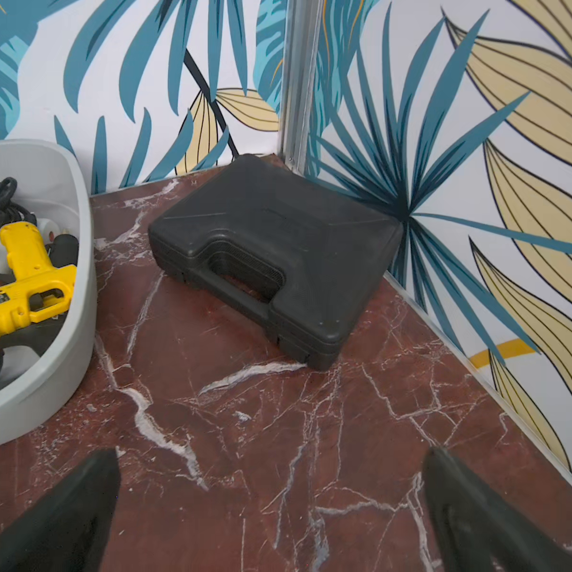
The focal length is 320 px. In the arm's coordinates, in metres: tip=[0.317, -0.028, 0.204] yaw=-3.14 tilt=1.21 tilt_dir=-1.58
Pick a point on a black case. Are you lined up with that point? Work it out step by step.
Black case: at (261, 227)
Where the gripper would land if lowered straight down: (259, 544)
Gap right in the image ≈ -0.007 m
Gap up in the image ≈ 0.246 m
Image right, in the arm's axes = (cos(yaw), sin(yaw)) = (cos(-3.14), sin(-3.14)) = (-1.000, -0.002)
Image up, in the arm's axes = (-sin(yaw), cos(yaw)) = (0.002, -1.000)
Move = gap right * image right + gap up * image up = -0.007 * (-1.000, -0.002) + 0.246 * (0.002, -1.000) = (0.007, -0.246) m
Target = tip + move = (0.317, -0.028) + (0.007, -0.246) = (0.324, -0.274) m
Distance to move = sqrt(0.007^2 + (-0.246)^2) = 0.246 m
Lined up (within 0.02 m)? 0.246 >= 0.02, so no
